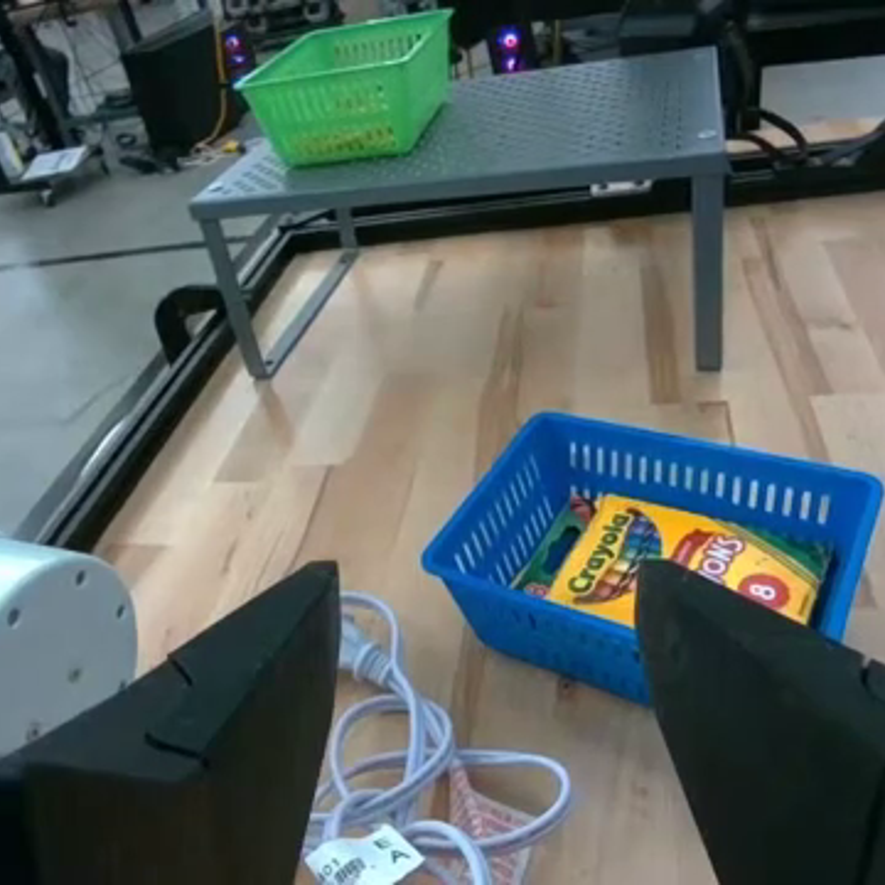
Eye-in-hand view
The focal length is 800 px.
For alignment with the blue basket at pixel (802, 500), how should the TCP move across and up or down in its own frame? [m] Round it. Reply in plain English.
The gripper should go 0.15 meters right and 0.08 meters down.
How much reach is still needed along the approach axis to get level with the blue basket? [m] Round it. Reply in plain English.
The blue basket: 0.21 meters.
